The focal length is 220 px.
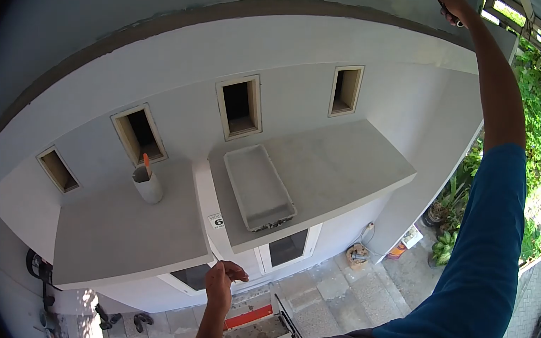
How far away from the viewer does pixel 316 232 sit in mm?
1806

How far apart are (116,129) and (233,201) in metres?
0.486

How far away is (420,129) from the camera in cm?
122.2

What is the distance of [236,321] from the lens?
840 mm

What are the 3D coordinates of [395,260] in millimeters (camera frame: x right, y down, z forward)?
(1724, 1309, 2492)

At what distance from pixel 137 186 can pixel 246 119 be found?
496mm

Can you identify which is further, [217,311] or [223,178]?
[223,178]

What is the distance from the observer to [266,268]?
6.581ft

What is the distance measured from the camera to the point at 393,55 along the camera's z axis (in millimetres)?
363

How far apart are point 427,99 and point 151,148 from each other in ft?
4.945

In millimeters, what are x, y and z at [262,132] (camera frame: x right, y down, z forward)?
(-33, -147, 865)

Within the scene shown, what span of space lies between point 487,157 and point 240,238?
0.603m

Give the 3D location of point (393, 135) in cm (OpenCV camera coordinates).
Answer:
(72.4, -20.1, 113.4)

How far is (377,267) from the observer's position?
242.5cm

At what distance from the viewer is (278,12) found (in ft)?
1.777

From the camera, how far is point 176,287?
1.693 metres

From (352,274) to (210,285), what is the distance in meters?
2.555

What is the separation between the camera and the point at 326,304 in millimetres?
2172

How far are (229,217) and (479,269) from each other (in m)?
0.621
